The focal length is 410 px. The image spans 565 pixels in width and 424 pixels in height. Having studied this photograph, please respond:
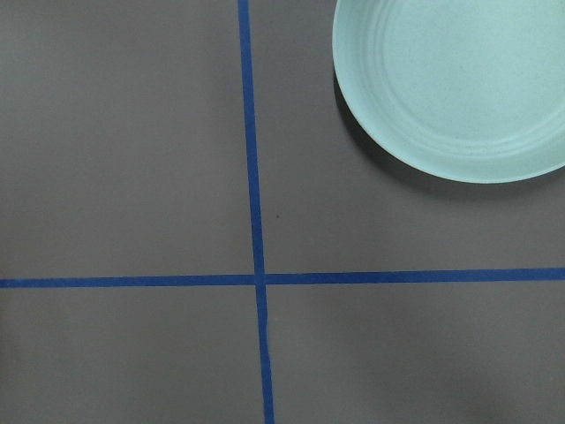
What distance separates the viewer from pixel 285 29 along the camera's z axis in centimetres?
36.7

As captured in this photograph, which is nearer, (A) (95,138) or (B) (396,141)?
(B) (396,141)

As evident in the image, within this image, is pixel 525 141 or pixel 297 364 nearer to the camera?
pixel 525 141

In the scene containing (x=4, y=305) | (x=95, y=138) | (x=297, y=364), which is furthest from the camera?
(x=4, y=305)

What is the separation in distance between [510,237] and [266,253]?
0.209 meters

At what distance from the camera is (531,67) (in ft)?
1.053

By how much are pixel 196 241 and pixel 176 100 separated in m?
0.138

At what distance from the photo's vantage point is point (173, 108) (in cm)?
39.3

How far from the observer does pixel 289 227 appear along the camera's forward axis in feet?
1.227

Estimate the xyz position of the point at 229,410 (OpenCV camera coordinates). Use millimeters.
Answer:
(-51, 194, 395)

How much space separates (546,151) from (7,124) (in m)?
0.514

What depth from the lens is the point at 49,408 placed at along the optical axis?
0.442 metres

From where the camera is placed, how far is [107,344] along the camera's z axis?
0.421m

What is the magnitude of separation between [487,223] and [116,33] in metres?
0.389

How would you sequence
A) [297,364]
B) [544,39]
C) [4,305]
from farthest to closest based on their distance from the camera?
[4,305] > [297,364] > [544,39]

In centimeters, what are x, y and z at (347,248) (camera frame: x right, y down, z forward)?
(5.8, 3.4, 36.4)

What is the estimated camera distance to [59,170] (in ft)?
1.390

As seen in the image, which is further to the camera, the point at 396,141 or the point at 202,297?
the point at 202,297

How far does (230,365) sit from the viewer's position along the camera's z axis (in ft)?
1.288

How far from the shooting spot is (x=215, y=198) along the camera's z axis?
38.8 cm

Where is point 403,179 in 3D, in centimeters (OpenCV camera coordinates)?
(10.4, -2.6, 35.1)

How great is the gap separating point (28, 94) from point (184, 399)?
1.163 feet

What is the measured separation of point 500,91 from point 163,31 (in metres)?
0.306
